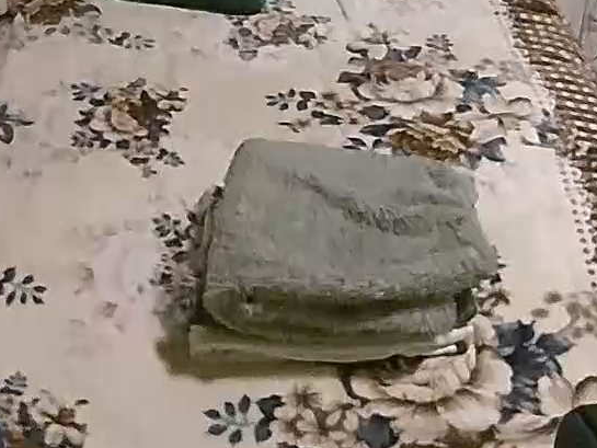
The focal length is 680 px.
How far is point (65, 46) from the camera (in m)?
1.284
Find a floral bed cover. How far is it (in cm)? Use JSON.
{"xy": [49, 214], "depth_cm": 97.4}
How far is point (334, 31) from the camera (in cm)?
138.2
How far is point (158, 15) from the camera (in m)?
1.381
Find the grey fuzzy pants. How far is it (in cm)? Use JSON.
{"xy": [343, 252], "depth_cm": 72.9}
